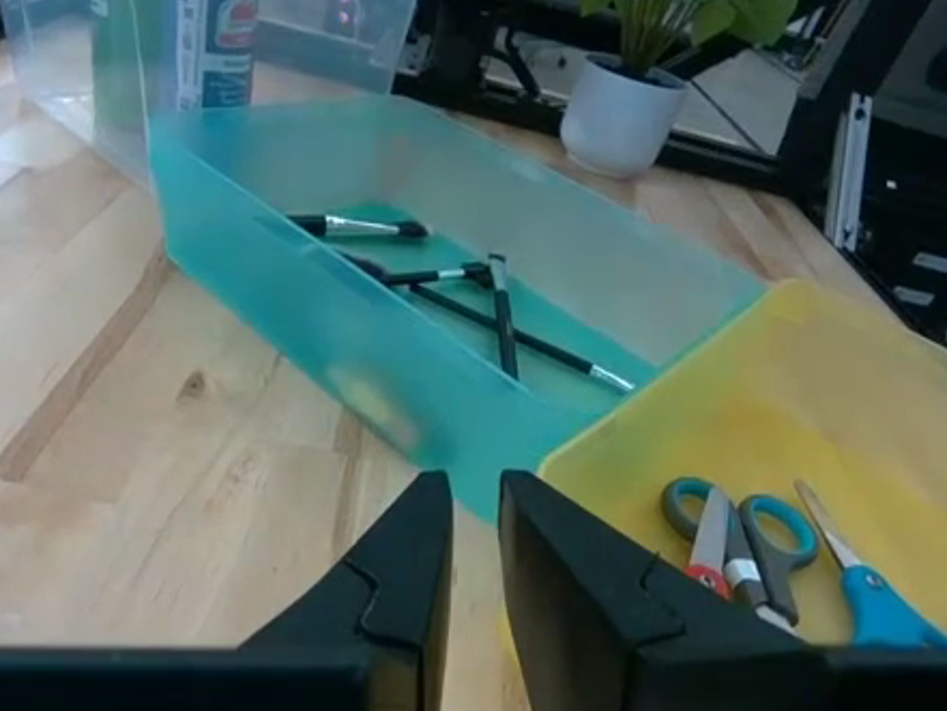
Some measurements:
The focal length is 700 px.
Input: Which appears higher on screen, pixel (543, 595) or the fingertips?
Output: the fingertips
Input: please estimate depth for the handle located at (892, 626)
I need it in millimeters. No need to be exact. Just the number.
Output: 256
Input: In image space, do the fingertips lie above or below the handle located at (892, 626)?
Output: above
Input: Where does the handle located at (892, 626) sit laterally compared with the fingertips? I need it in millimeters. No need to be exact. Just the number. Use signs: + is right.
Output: +167
